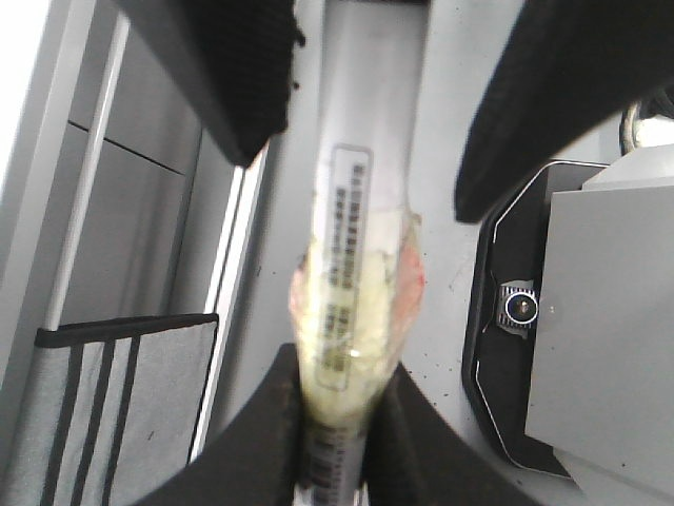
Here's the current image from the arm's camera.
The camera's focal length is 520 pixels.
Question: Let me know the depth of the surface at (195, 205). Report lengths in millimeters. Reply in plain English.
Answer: The camera sees the surface at (195, 205) at a depth of 1085 mm.

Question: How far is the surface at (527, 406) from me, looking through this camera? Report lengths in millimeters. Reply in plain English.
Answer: The depth of the surface at (527, 406) is 825 mm.

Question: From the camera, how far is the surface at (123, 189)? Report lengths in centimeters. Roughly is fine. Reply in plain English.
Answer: The surface at (123, 189) is at a depth of 79 cm.

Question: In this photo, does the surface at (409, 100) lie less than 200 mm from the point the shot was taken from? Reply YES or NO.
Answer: YES

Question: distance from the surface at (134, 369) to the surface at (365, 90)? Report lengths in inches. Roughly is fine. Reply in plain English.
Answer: A straight line from the surface at (134, 369) to the surface at (365, 90) would be 17 in long.

